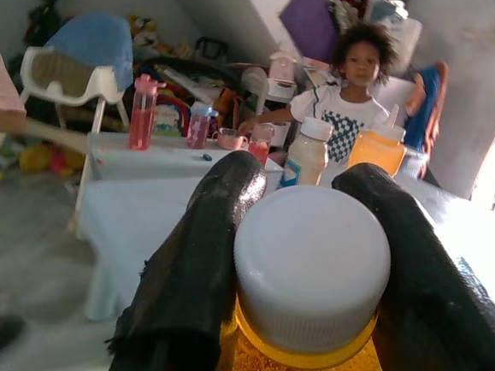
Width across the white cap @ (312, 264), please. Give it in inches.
1.1in.
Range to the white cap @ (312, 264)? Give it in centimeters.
6.0cm.
